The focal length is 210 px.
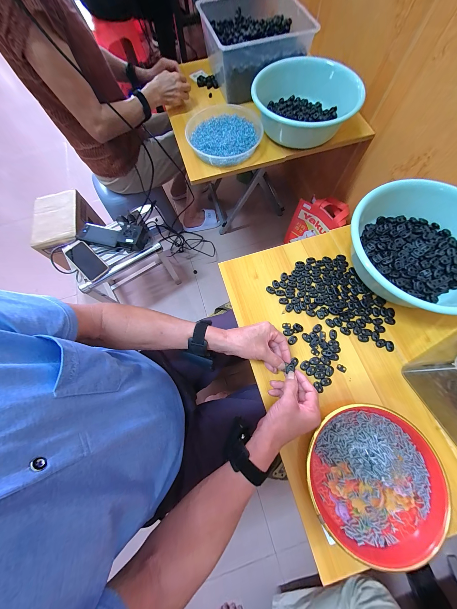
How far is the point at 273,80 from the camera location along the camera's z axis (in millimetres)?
553

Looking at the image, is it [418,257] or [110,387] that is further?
[418,257]

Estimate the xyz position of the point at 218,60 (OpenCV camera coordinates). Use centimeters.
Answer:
(-3.2, -74.3, 62.5)

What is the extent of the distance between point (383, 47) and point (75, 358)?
35.58 inches

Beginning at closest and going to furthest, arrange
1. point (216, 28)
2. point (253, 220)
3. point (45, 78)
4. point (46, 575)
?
1. point (46, 575)
2. point (45, 78)
3. point (216, 28)
4. point (253, 220)

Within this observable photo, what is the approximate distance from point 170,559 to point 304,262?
54.4 centimetres

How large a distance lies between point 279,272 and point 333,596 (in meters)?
0.845

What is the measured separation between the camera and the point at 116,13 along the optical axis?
75.6 cm

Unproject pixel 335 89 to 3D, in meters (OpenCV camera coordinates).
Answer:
(0.283, -0.571, 0.544)

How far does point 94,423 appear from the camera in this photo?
22.9 cm

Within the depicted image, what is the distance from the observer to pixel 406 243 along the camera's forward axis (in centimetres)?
45.1

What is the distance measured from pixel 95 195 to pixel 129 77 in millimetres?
888

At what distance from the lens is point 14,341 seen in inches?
8.04

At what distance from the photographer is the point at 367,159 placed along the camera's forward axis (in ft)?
2.105

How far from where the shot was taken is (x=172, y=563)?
0.261 m

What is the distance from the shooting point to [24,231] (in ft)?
3.976

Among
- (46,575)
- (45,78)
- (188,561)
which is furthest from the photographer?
(45,78)

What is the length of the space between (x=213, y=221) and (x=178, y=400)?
0.889 meters

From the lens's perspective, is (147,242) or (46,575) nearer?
(46,575)

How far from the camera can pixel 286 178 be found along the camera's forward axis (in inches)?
39.66

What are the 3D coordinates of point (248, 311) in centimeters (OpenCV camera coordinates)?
(4.6, 1.6, 46.9)

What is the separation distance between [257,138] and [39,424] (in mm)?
731
